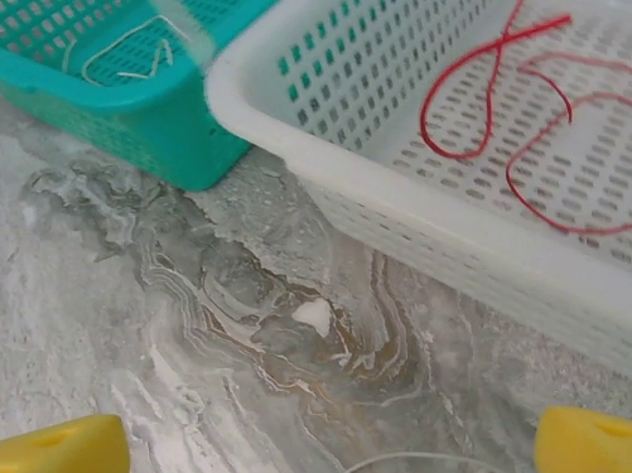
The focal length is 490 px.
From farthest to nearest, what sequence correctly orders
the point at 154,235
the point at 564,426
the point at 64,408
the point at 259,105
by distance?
the point at 154,235
the point at 64,408
the point at 259,105
the point at 564,426

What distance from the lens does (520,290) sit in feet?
0.62

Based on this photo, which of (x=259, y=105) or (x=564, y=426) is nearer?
(x=564, y=426)

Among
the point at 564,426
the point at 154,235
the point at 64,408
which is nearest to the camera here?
the point at 564,426

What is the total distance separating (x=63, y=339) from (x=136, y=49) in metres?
0.25

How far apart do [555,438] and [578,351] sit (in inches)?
6.09

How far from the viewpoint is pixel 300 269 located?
0.27m

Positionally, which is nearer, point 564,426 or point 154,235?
point 564,426

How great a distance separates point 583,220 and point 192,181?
0.716ft

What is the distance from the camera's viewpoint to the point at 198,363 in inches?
9.52

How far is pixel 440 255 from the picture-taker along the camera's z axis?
0.21m

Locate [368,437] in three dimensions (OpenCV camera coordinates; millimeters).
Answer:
(23, 88, 212)

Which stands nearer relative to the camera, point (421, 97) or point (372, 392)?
point (372, 392)

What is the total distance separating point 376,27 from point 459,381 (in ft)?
0.63

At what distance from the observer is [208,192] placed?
308 millimetres

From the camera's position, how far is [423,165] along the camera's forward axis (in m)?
0.29

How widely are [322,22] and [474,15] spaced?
0.17m

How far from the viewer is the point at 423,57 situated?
315 mm

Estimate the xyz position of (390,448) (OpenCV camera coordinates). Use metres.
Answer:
(0.032, 0.091, 0.208)

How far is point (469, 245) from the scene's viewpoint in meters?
0.14

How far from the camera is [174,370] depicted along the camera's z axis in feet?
0.79

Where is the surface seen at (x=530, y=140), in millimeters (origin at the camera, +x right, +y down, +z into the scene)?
(128, -57, 292)

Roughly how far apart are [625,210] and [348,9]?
17.9 centimetres
